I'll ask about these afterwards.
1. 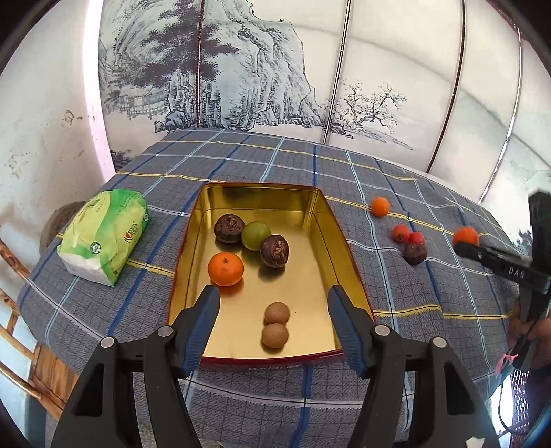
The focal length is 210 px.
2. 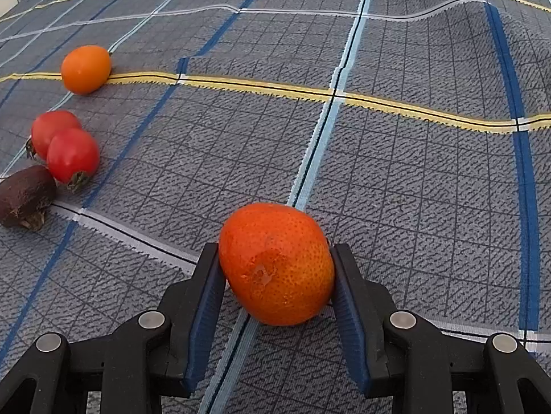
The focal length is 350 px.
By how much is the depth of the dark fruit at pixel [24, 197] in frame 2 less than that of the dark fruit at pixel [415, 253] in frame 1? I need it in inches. 5.0
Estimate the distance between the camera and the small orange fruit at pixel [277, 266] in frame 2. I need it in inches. 3.7
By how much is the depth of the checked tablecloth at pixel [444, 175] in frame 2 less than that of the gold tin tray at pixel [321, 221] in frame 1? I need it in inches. 6.1
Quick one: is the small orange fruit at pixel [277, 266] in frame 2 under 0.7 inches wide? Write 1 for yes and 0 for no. 0
